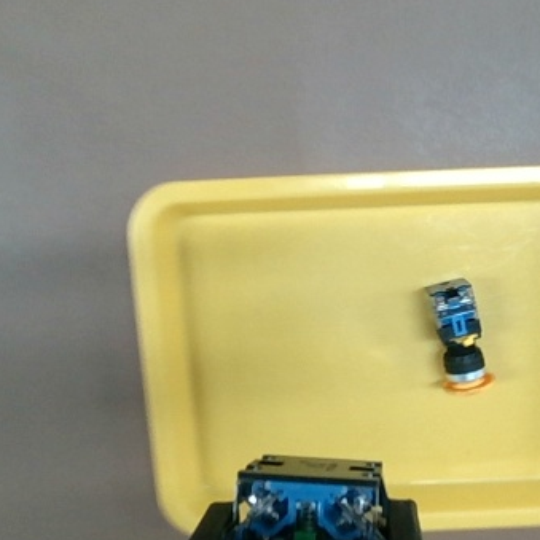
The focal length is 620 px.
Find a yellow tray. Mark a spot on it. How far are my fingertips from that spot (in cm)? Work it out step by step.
Where the fingertips would meet: at (310, 532), depth ~ 16.4 cm
Yellow tray: at (289, 341), depth ~ 46.1 cm
Forward = object depth - fingertip depth = 46.1 - 16.4 = 29.7 cm
Right of the fingertips ~ -3.5 cm
Down from the fingertips ~ -3.5 cm
Distance = sqrt(forward**2 + right**2 + down**2) = sqrt(29.7**2 + (-3.5)**2 + (-3.5)**2) = 30.1 cm
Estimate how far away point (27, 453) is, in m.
0.480
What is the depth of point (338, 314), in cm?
45.6
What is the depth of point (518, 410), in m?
0.470
